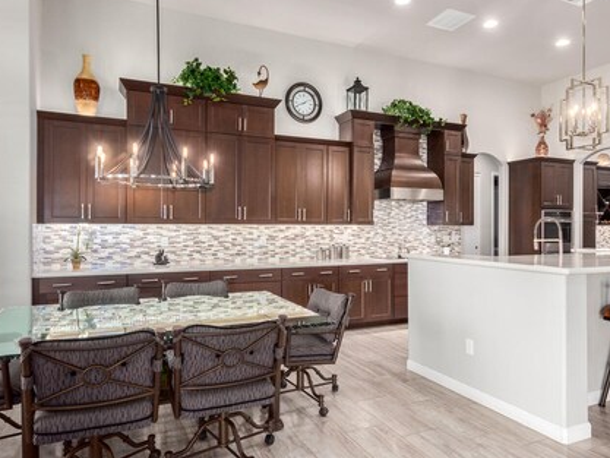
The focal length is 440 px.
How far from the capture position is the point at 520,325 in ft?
10.0

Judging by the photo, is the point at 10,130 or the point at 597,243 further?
the point at 597,243

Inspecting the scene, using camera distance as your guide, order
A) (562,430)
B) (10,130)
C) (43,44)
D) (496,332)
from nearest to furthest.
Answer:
(562,430), (496,332), (10,130), (43,44)

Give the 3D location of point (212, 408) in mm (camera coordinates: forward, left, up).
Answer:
(2282, 469, -924)

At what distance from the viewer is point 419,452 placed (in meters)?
2.65

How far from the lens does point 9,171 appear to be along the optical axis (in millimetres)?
4129

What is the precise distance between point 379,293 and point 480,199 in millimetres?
3029

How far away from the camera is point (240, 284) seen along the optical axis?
517 centimetres

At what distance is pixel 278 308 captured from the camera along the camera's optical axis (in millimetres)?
3030

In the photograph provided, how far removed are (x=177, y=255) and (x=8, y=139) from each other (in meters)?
2.11

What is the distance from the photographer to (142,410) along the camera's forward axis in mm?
2163

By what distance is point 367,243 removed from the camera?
654 centimetres

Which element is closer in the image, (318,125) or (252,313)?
(252,313)

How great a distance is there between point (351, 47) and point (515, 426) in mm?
5291

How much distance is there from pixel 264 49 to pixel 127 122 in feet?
6.84

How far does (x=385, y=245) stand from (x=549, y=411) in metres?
3.94

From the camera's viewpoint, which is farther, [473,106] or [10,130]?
[473,106]

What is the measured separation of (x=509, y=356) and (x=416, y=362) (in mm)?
1118

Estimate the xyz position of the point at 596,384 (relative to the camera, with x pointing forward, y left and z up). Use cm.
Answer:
(338, -227, -121)

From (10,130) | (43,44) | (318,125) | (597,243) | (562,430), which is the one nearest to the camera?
(562,430)

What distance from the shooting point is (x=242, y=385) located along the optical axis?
236 centimetres

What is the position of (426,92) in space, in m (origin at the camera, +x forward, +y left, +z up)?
(6.94, -1.93, 2.14)

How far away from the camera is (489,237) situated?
25.4ft
